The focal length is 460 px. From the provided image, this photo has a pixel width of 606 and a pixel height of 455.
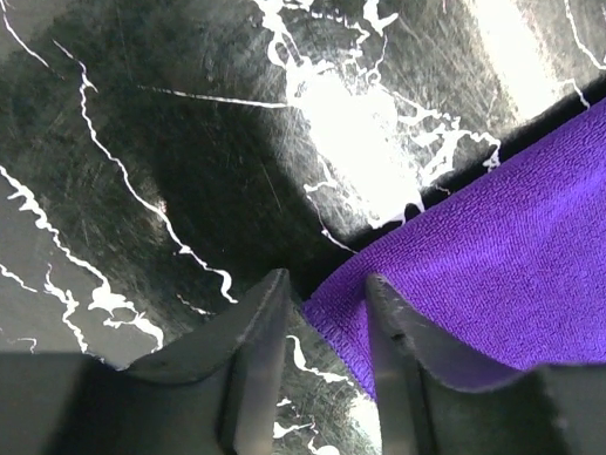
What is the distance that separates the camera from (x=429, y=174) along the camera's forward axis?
15.0 cm

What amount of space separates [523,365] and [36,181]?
0.18 m

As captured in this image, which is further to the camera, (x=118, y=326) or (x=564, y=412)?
(x=118, y=326)

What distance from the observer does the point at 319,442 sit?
184 mm

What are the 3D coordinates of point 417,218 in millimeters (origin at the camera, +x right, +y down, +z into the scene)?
(38, -3, 150)

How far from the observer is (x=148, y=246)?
142mm

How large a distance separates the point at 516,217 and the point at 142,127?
0.393 feet

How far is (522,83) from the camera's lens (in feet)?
0.47

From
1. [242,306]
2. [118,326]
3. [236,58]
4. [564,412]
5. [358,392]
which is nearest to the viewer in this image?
[564,412]

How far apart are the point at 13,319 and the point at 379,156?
123mm

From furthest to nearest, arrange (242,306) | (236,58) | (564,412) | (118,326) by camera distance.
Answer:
(118,326) > (236,58) > (242,306) > (564,412)

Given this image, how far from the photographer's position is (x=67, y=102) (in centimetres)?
12.4

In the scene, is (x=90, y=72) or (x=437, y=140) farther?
(x=437, y=140)

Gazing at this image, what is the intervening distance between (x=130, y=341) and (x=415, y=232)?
100 millimetres

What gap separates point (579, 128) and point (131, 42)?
138 millimetres

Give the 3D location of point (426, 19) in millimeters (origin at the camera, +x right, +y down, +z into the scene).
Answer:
(36, -61, 131)

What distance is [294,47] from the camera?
12.8 cm

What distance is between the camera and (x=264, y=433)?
0.09 metres

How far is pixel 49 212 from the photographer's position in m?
0.13

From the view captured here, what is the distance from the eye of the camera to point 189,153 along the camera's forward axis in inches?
5.29

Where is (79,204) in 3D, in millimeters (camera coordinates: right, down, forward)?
(-64, -7, 134)

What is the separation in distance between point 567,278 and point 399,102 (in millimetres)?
95

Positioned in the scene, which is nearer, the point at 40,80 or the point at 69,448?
the point at 69,448
